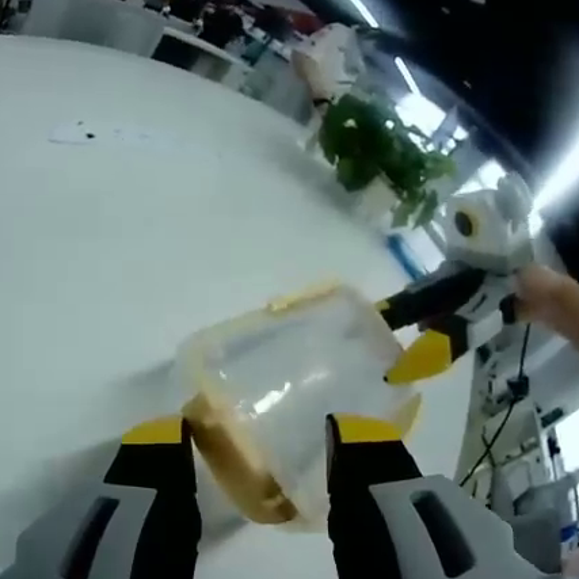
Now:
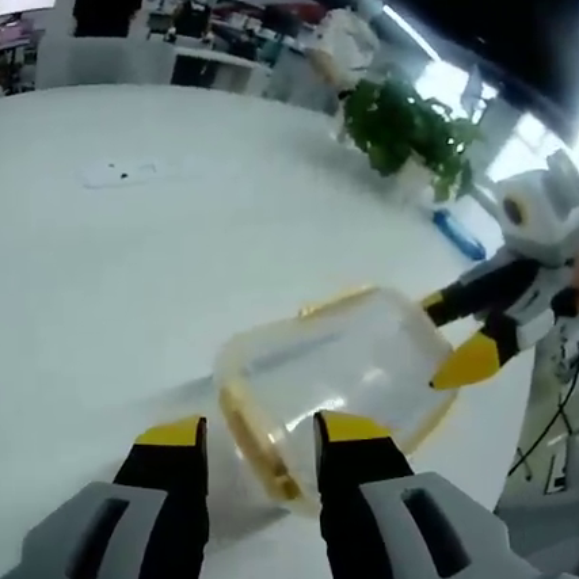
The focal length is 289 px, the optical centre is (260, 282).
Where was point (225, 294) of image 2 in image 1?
[188, 282]
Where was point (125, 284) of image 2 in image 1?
[82, 253]
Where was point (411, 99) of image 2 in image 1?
[391, 123]
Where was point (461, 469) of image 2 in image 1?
hidden
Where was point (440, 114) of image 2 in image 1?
[415, 143]
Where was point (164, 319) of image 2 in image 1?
[122, 300]
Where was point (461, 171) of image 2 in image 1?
[424, 202]
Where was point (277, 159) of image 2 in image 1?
[248, 154]
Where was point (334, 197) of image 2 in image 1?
[299, 202]
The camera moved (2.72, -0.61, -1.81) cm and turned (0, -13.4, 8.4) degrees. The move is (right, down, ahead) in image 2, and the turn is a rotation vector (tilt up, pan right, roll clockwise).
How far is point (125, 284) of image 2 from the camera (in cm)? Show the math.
Same point in image 1: (82, 253)
Lens distortion: too large to triangulate
Depth ≈ 22.3 cm
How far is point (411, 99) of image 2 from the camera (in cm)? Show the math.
Same point in image 1: (391, 123)
Lens distortion: too large to triangulate
Depth ≈ 44.6 cm
